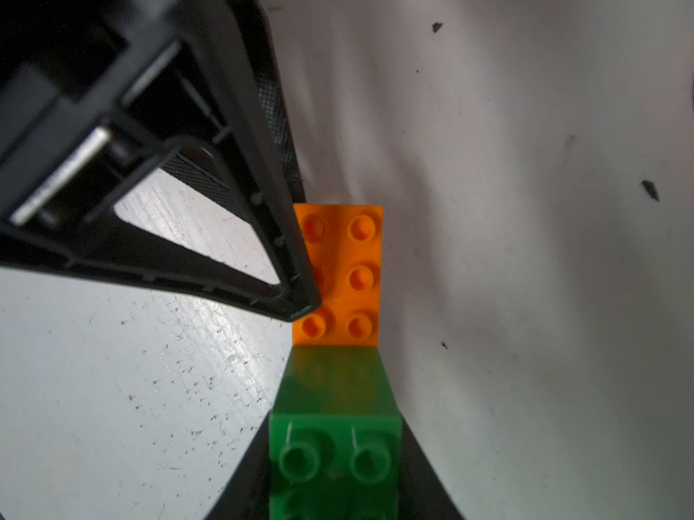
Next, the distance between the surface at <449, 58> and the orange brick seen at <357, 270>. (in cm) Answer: About 10.6cm
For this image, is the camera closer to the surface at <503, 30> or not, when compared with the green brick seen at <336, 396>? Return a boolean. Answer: False
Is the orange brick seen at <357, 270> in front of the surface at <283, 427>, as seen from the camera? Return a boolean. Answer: False
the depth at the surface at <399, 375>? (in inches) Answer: About 6.3in
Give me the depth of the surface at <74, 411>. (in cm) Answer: About 15.6cm
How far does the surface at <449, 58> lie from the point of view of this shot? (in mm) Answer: About 135mm
